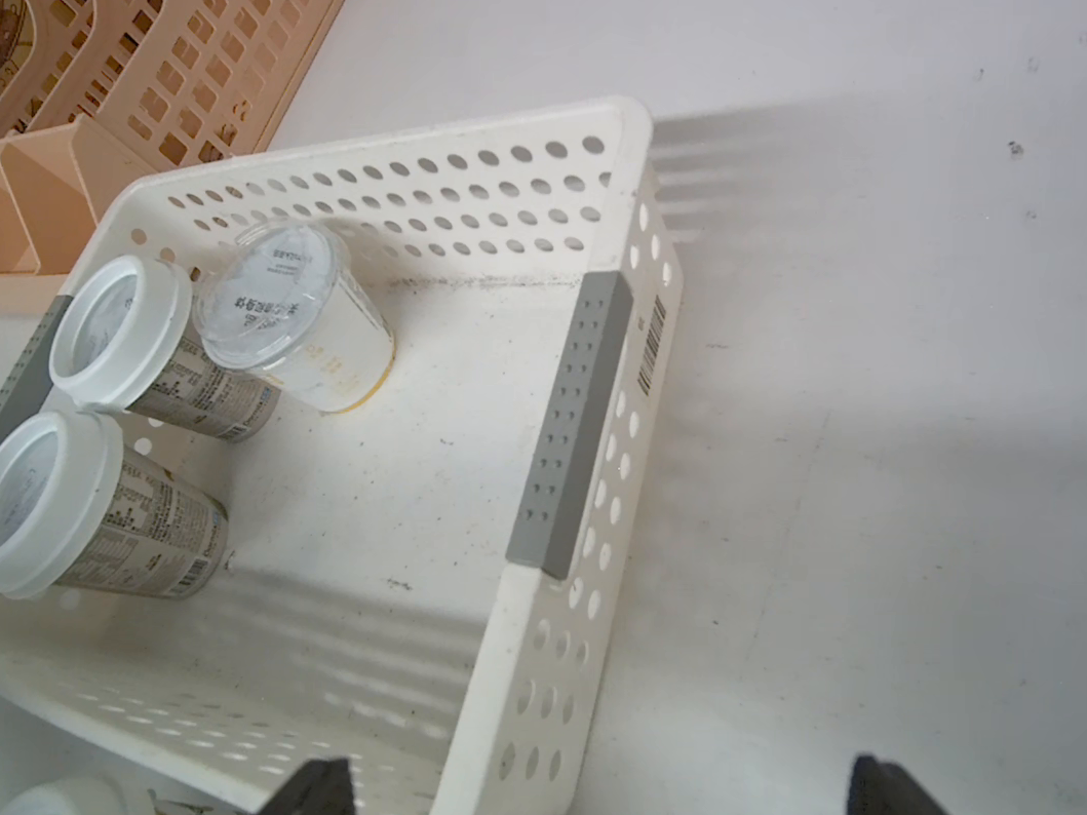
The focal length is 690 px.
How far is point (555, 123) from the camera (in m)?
0.244
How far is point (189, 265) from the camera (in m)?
0.370
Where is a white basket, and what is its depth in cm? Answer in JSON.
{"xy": [377, 643], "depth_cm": 27.3}
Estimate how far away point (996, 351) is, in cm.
22.6
